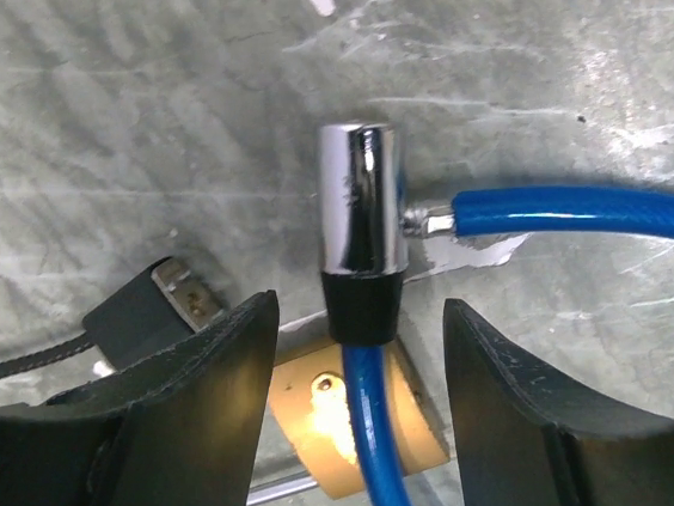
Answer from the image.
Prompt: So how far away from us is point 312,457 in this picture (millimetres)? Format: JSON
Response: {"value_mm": 172}

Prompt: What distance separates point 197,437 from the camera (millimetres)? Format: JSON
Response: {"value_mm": 88}

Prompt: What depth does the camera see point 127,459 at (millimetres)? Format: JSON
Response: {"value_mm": 64}

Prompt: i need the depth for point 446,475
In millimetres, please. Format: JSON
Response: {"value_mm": 190}

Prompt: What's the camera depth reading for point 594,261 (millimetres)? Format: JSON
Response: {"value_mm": 155}

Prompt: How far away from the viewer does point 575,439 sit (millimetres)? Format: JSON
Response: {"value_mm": 48}

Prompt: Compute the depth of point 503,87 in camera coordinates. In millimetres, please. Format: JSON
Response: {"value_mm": 140}

